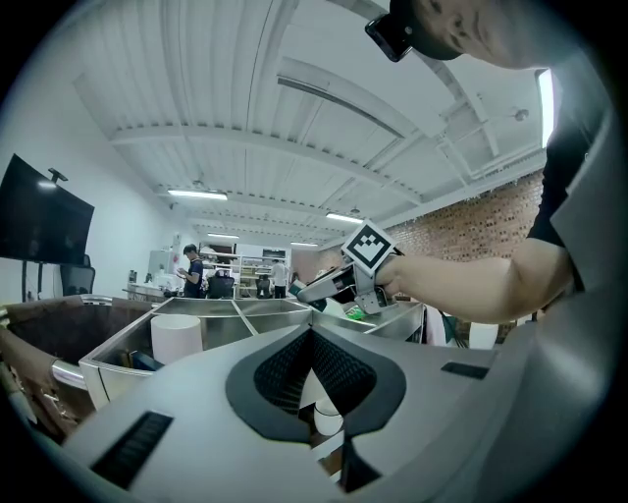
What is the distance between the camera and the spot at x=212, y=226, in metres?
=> It's 4.636 metres away.
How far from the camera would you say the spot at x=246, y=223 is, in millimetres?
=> The camera is 4520 millimetres from the spot at x=246, y=223.
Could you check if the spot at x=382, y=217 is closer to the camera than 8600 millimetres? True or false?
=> True.
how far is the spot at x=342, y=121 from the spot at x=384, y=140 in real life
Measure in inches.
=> Looks like 28.5 inches.
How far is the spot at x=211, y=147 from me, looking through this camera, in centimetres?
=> Close to 172.5 centimetres.
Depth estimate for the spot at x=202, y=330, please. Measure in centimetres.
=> The depth is 27.1 centimetres.
